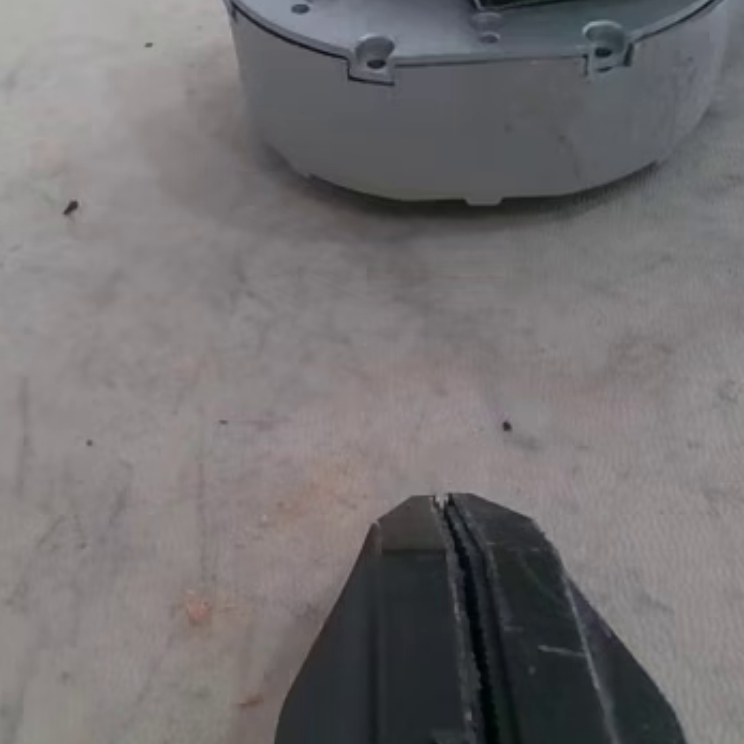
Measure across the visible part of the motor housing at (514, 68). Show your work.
True span: about 7.5 cm
Edge pixels: (239, 68), (719, 68)
Span in the image = 719 - 239 = 480 px
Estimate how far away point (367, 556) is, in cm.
8.5
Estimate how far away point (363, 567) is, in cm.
8.4
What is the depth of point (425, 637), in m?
0.068
